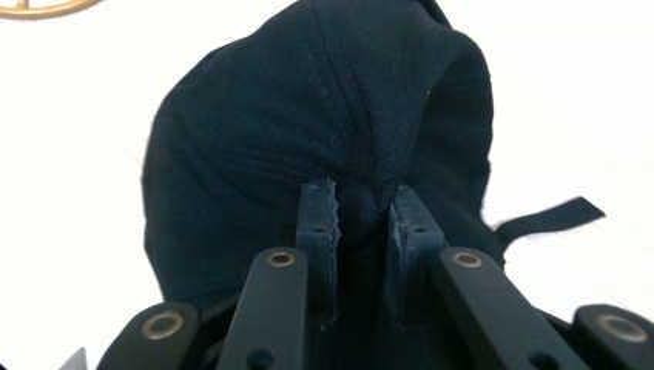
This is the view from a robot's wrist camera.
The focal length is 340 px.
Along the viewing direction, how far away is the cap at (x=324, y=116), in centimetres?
The camera is separated from the cap at (x=324, y=116) by 9.6 centimetres.

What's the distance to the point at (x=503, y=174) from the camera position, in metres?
From the viewpoint of this photo, the point at (x=503, y=174) is 0.201 metres away.

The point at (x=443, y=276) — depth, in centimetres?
From the viewpoint of this photo, the point at (x=443, y=276) is 6.8 centimetres away.

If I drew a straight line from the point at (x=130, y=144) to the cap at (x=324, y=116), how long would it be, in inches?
The estimated distance from the cap at (x=324, y=116) to the point at (x=130, y=144) is 5.6 inches.

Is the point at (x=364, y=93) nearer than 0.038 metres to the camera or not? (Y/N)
N

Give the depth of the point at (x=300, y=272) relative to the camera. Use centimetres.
From the viewpoint of this photo, the point at (x=300, y=272) is 6.7 centimetres away.

